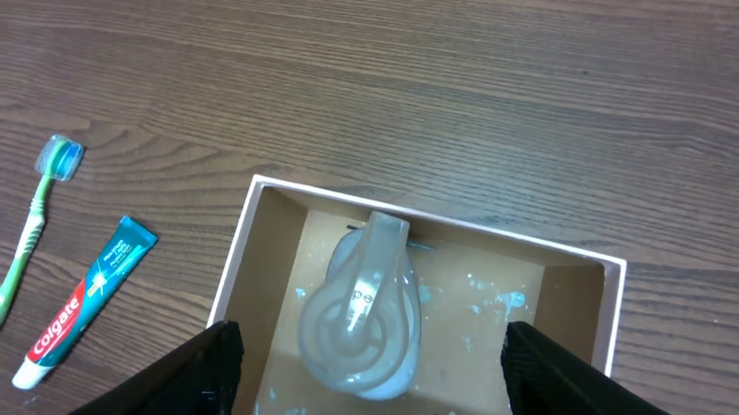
**Question:** How far are the gripper fingertips from the green toothbrush at x=60, y=156? Roughly is fine.
**Answer:** Approx. 36 cm

